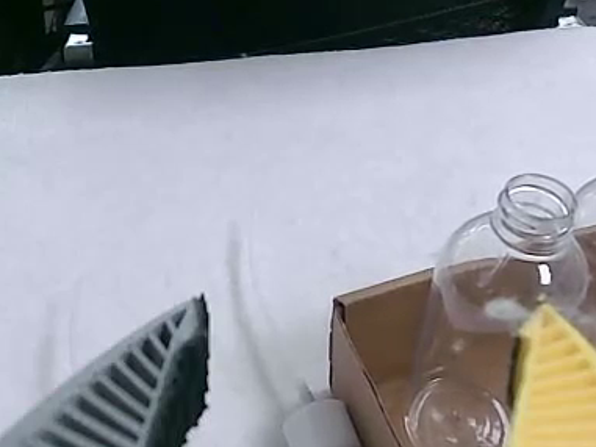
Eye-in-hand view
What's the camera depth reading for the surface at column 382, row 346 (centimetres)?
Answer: 27.9 centimetres
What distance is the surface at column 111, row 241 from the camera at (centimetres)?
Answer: 35.5 centimetres
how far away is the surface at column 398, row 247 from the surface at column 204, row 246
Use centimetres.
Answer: 9.5 centimetres
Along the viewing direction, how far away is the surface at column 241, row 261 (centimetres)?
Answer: 33.8 centimetres
